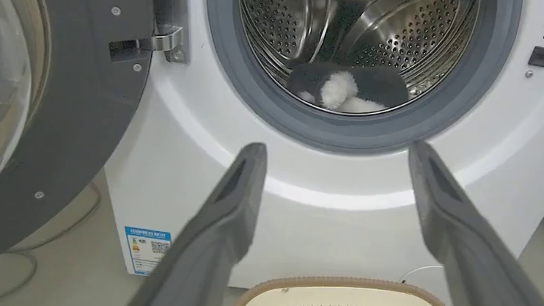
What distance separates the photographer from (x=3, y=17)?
0.808ft

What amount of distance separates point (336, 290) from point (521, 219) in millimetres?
279

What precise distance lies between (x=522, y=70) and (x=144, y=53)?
41.2 cm

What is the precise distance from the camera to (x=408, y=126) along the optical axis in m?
0.437

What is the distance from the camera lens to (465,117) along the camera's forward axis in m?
0.411

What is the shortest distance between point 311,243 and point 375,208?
0.377ft

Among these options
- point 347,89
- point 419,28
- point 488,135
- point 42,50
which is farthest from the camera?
point 419,28

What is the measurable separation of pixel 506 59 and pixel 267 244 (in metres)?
0.412

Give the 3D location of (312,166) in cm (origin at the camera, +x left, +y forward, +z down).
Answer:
(-5.4, 48.9, 1.8)

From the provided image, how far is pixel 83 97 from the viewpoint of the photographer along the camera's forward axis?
366 millimetres

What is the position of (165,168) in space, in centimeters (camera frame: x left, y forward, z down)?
(13.6, 50.6, 1.9)

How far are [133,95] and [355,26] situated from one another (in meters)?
0.502

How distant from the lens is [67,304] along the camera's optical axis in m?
0.638

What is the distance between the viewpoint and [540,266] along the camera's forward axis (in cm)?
70.6

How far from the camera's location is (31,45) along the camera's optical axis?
0.311m

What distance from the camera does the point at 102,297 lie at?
2.131 ft

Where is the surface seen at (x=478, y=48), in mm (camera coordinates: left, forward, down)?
(-239, 378, -123)

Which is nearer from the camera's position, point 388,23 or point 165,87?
point 165,87

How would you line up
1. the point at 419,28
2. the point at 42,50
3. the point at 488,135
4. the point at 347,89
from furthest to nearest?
the point at 419,28, the point at 347,89, the point at 488,135, the point at 42,50

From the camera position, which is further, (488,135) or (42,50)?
(488,135)

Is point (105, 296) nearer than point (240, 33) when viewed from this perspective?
No

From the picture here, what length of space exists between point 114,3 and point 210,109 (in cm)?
16.4

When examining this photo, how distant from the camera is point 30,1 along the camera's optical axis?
300mm
